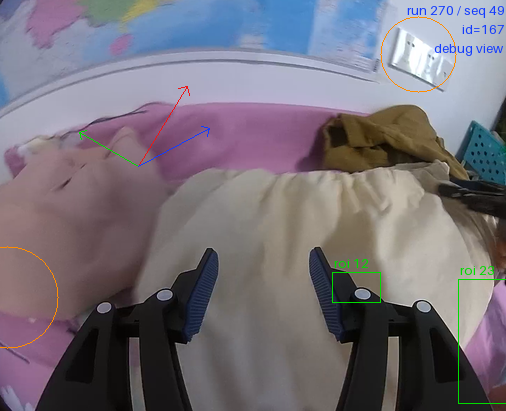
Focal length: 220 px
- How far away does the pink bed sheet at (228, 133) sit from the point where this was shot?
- around 321 mm
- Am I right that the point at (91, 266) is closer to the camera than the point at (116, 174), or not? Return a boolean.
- true
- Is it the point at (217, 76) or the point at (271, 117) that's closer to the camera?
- the point at (217, 76)
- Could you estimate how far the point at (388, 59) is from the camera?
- around 281 mm
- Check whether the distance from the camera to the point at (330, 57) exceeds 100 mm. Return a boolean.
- true
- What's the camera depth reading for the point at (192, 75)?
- around 258 mm
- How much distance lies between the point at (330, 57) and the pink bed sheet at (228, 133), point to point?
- around 212 mm
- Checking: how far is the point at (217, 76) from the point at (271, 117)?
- around 109 mm
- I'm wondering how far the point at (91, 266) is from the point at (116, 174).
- around 104 mm
